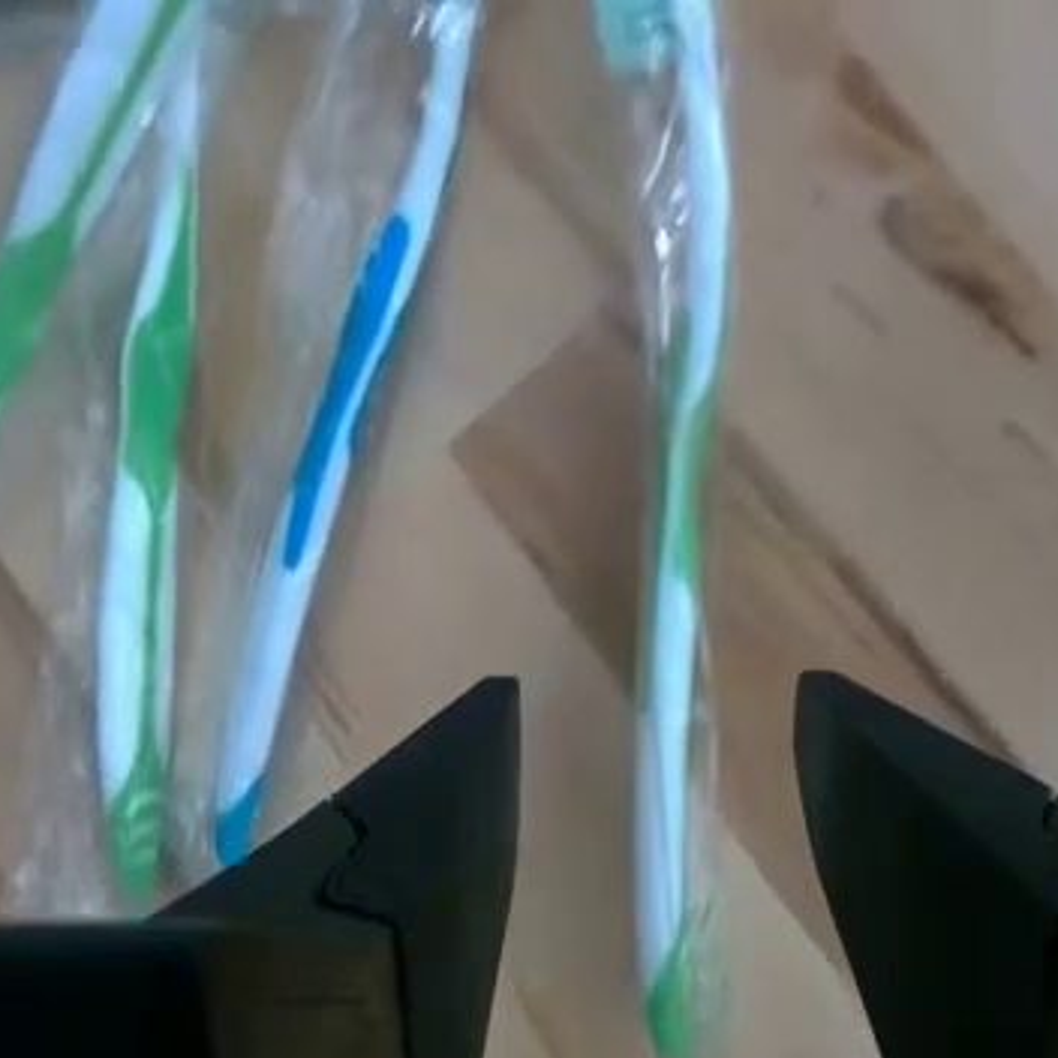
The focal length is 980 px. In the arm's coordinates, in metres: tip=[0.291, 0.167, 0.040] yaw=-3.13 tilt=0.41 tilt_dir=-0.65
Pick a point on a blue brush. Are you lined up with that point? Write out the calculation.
Blue brush: pixel (338, 422)
Where the gripper would land: (743, 629)
Gap right in the picture ≈ -0.066 m
Gap up in the picture ≈ 0.032 m
Picture right, in the arm's axes = (cos(yaw), sin(yaw)) = (cos(-3.13), sin(-3.13)) = (-1.000, -0.012)
Picture up, in the arm's axes = (-sin(yaw), cos(yaw)) = (0.012, -1.000)
Move = gap right × picture right + gap up × picture up = -0.066 × (-1.000, -0.012) + 0.032 × (0.012, -1.000) = (0.066, -0.031) m
New position = tip + move = (0.291, 0.167) + (0.066, -0.031) = (0.357, 0.136) m
Length of the move = √(0.066² + (-0.031)²) = 0.073 m
Lined up (within 0.02 m)? 0.073 ≥ 0.02, so no
